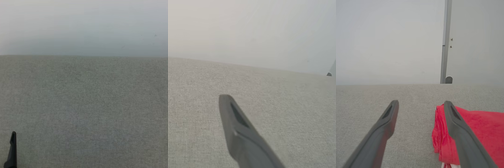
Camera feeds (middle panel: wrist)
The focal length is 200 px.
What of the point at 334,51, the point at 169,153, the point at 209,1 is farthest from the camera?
the point at 334,51

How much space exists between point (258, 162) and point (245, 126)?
0.68 inches

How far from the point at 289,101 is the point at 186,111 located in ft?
0.617

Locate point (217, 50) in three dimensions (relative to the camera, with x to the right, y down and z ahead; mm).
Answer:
(-118, -122, 734)

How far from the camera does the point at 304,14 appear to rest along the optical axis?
2.444 feet

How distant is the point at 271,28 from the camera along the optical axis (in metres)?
0.741

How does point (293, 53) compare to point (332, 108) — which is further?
point (293, 53)

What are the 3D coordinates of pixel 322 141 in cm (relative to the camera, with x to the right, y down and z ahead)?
(9.5, 8.0, 33.6)

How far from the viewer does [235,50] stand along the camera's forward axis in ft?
2.468

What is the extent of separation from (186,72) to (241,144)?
34.8 centimetres

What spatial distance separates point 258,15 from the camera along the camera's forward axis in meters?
0.703

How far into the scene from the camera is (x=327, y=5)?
74.8 cm

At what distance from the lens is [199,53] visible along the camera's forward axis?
72.1 centimetres

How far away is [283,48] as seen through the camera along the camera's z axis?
79.7cm

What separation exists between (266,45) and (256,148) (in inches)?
28.20

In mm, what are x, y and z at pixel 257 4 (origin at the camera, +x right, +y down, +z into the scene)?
(21, -262, 682)

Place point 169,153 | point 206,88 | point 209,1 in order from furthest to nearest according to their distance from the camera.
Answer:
point 209,1, point 206,88, point 169,153

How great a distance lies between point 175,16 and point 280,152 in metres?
0.537

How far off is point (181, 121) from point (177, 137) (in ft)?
0.097

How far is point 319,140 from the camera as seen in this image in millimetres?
335

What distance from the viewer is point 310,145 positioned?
0.321m

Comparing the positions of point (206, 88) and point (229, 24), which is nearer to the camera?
point (206, 88)

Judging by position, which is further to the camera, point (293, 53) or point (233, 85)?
point (293, 53)
